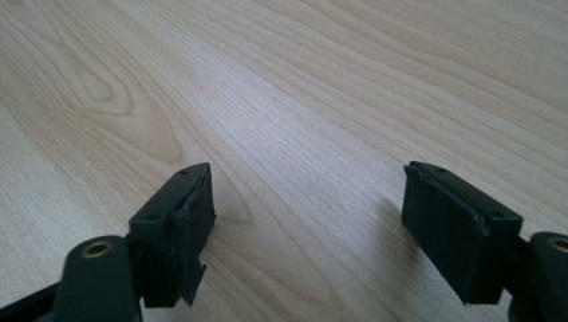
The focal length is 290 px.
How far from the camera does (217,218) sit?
108 mm

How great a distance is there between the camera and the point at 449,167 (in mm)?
120

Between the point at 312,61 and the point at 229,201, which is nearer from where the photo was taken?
the point at 229,201

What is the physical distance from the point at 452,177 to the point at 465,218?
1.7 cm

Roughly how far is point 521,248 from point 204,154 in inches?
4.15

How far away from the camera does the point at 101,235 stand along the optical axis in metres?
0.105

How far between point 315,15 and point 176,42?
0.080 metres

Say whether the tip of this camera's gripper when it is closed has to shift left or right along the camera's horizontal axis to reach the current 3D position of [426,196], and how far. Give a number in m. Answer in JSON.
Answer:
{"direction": "right", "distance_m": 0.030}

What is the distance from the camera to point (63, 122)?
12.9 centimetres

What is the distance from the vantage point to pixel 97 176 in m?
0.116

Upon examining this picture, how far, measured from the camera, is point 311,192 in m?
0.114

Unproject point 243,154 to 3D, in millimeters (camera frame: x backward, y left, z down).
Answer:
(-122, 17, -2)

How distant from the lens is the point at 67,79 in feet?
0.466

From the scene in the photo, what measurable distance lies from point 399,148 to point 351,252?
0.166 ft

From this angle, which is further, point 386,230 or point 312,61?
point 312,61

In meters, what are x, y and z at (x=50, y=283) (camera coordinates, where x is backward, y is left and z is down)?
(-0.097, 0.078, 0.041)

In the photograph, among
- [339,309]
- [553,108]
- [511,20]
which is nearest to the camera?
[339,309]

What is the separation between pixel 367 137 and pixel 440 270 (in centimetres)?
6.5

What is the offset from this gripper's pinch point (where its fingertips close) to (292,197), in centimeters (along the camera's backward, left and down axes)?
(0.0, 0.5, 0.8)

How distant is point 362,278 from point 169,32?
0.155 m

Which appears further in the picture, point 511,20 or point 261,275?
point 511,20

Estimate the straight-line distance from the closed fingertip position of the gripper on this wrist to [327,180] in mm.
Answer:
10

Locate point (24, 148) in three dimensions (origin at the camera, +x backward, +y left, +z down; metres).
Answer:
(-0.123, 0.110, -0.005)

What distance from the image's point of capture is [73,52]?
15.2cm

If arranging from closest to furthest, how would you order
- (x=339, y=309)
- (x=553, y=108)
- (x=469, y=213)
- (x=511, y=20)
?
1. (x=469, y=213)
2. (x=339, y=309)
3. (x=553, y=108)
4. (x=511, y=20)

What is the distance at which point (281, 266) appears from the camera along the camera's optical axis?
0.329ft

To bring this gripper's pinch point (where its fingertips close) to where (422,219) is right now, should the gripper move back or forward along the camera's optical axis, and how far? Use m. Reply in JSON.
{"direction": "back", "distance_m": 0.031}
